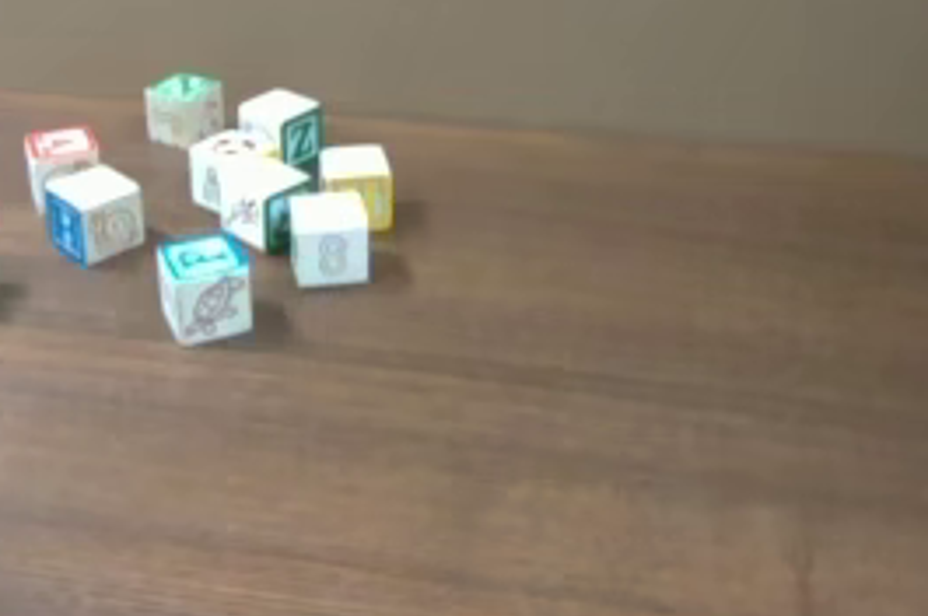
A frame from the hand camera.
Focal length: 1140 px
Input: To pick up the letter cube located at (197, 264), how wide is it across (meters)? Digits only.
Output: 0.032
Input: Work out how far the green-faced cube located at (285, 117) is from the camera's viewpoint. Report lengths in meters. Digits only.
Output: 0.554
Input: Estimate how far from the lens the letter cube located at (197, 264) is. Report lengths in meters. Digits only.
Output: 0.432
